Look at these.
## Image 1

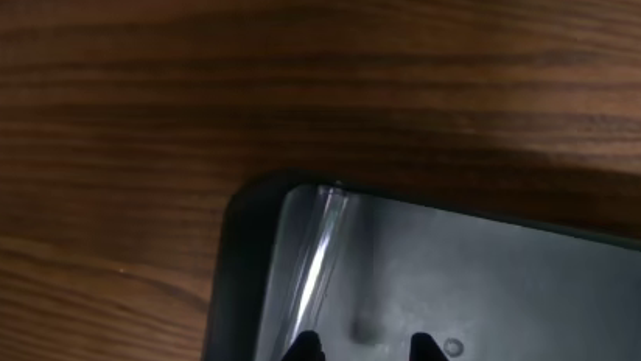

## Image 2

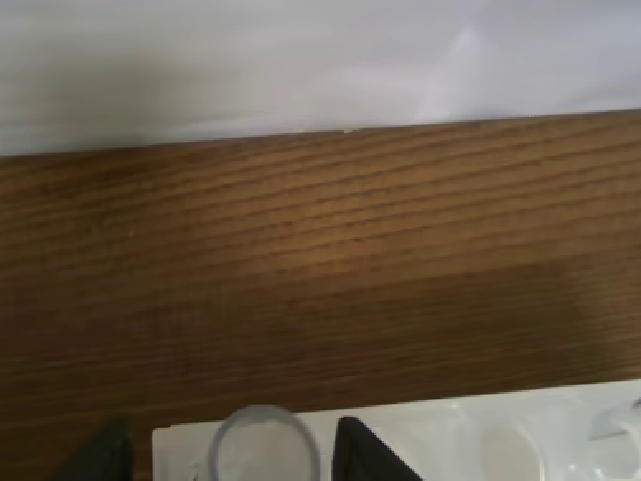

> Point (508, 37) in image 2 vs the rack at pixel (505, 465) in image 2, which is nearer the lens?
The rack at pixel (505, 465) in image 2.
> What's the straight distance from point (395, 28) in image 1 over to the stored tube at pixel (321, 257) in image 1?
0.098 m.
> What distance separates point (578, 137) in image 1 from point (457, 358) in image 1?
0.104 m.
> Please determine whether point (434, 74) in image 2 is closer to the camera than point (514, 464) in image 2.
No.
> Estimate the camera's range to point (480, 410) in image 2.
0.128 m.
